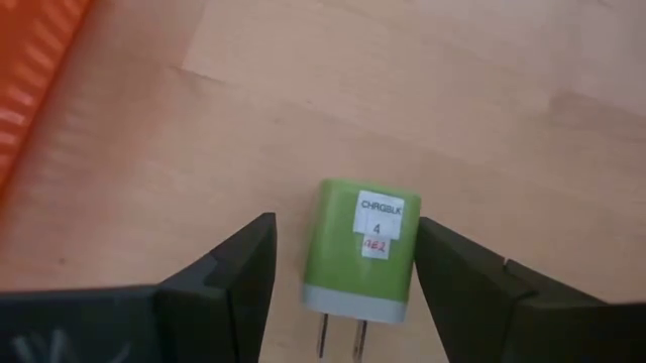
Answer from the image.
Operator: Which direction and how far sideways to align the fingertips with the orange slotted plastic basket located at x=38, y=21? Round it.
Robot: left by 9 centimeters
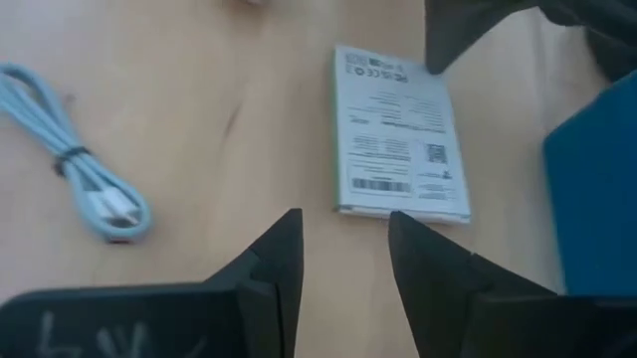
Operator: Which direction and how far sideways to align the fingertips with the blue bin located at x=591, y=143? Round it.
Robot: right by 17 centimeters
